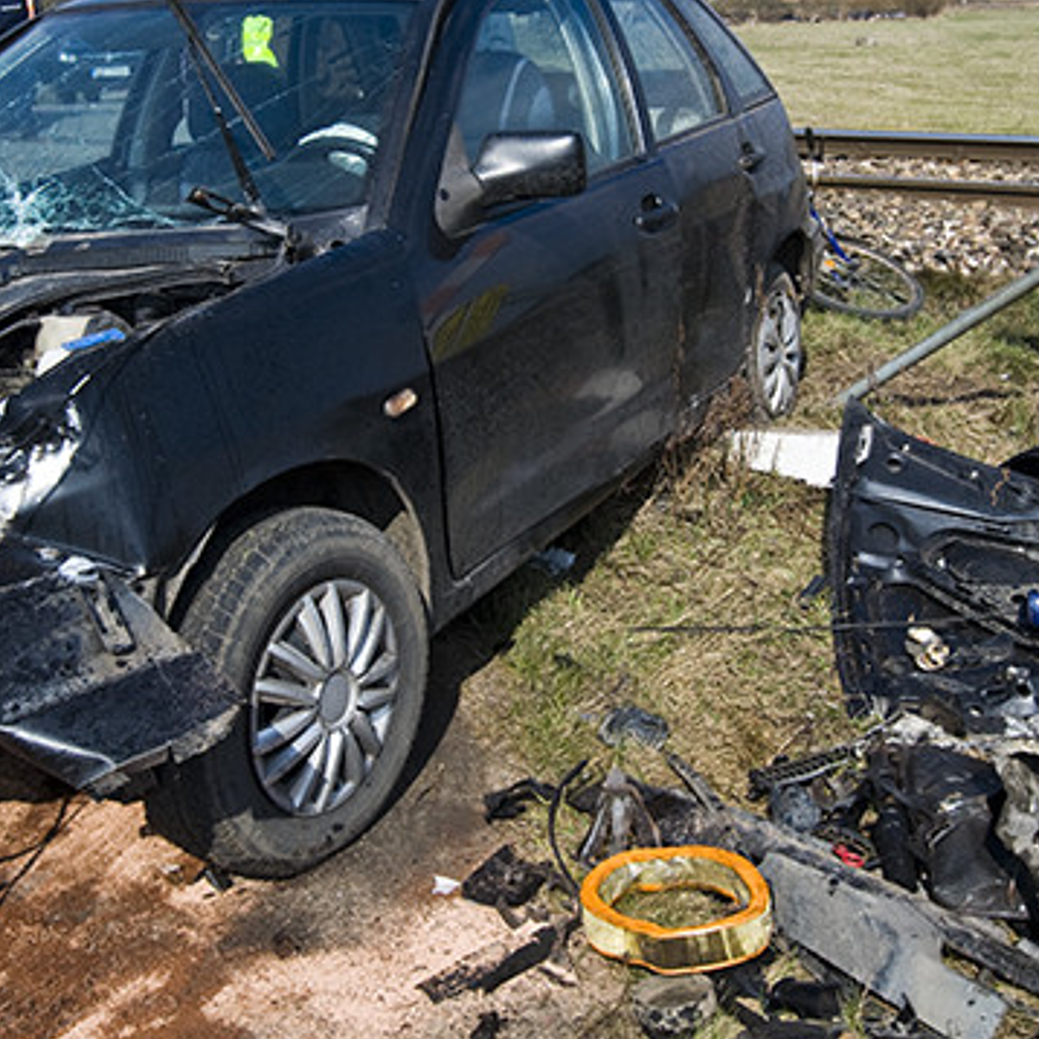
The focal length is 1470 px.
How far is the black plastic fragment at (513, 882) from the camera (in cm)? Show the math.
Endpoints: (461, 896), (555, 872)
Real span ≈ 22.0 cm
Span in the image = sqrt((555 - 461)^2 + (896 - 872)^2) = 97 px
Depth = focal length * real span / span in the image = 1470 * 22.0 / 97 = 333.4 cm
